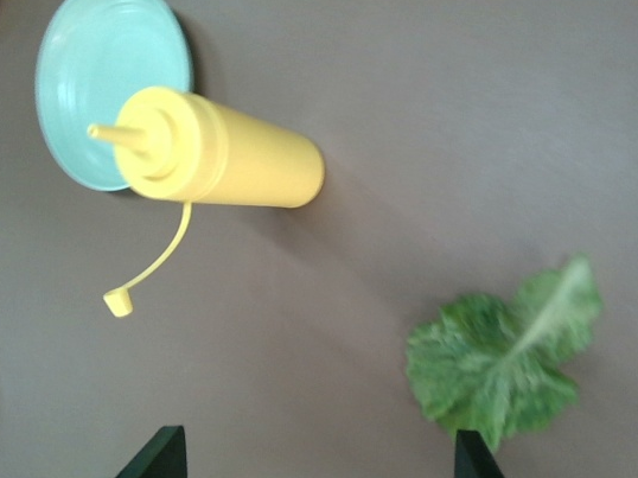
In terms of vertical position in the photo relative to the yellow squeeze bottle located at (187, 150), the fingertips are further down.
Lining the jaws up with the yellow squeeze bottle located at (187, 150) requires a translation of 79 millimeters to the left and 116 millimeters up.
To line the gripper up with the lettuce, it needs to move 111 millimeters to the right.
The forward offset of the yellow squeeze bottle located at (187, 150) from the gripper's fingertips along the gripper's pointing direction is 99 millimeters.
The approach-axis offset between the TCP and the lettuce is 179 millimeters.
